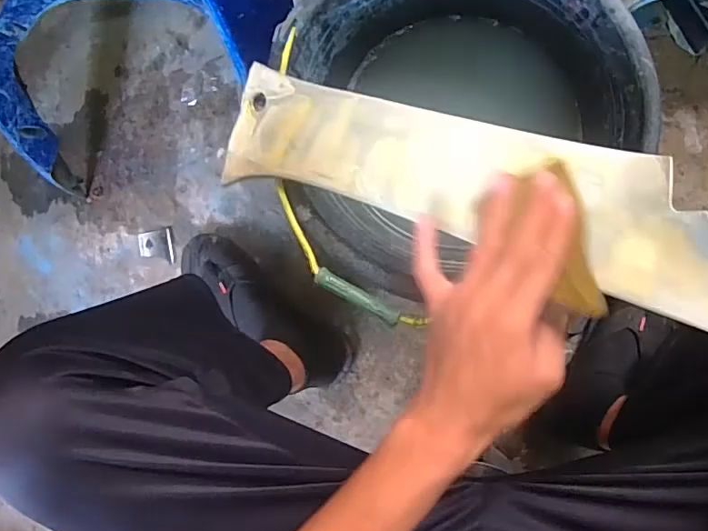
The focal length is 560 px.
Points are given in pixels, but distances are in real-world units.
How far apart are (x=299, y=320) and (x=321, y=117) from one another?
1.205 feet

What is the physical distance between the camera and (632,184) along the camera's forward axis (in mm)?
301

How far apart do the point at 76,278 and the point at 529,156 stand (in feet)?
2.370

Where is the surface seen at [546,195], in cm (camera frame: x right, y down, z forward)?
(11.7, -4.3, 32.4)

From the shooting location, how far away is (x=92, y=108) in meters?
0.783

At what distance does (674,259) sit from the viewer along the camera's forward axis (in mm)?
288

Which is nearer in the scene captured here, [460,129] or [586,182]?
[586,182]

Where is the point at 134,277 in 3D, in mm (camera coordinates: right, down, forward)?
(-323, 19, 780)

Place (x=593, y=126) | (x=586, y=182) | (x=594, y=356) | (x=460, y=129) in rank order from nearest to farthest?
1. (x=586, y=182)
2. (x=460, y=129)
3. (x=593, y=126)
4. (x=594, y=356)

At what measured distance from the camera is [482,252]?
342 millimetres

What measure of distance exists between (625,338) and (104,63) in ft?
2.757

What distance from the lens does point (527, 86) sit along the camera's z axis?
0.560 metres

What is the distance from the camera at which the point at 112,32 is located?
76.6 cm

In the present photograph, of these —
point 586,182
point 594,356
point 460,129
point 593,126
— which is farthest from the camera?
point 594,356

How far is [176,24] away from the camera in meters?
0.735

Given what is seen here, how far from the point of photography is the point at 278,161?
17.25 inches

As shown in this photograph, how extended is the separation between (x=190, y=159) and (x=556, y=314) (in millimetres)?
585

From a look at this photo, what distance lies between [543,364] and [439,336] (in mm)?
69

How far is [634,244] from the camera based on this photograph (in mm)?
302

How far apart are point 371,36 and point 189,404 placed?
40.2 centimetres

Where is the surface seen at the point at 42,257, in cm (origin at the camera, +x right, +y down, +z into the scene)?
(-51.0, -1.0, 81.3)

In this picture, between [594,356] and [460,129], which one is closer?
[460,129]
